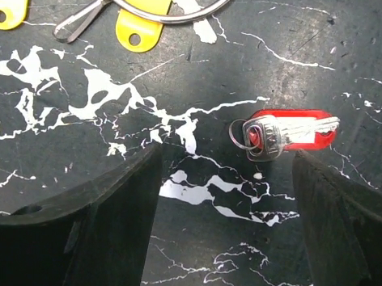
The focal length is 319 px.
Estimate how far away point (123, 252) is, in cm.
9.8
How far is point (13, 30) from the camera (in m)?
0.156
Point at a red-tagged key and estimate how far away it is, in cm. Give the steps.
Location: (290, 137)
Edge pixels: (229, 135), (335, 135)
Span in pixels = 335 - 229 = 106 px
True span ~ 5.9 cm
Depth = focal length * true span / span in pixels = 319 * 5.9 / 106 = 17.8 cm
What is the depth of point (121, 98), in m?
0.164
